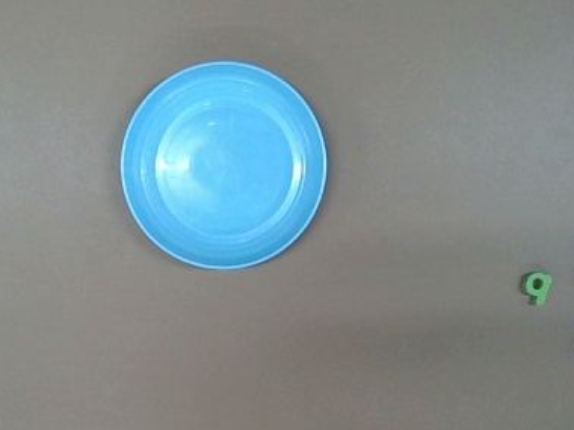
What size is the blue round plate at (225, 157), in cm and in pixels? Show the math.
Physical span ≈ 19.9 cm
Opposite edges: (223, 62), (223, 267)
Span in pixels = 267 − 62 = 205 px
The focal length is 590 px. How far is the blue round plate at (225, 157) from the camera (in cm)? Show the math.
Depth = focal length × physical span / span in pixels = 590 × 19.9 / 205 = 57.3 cm
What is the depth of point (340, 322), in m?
0.61
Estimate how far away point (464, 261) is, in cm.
59.9
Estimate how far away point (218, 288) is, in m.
0.61
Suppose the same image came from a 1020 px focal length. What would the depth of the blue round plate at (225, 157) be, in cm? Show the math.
Depth = focal length × physical span / span in pixels = 1020 × 19.9 / 205 = 99.0 cm
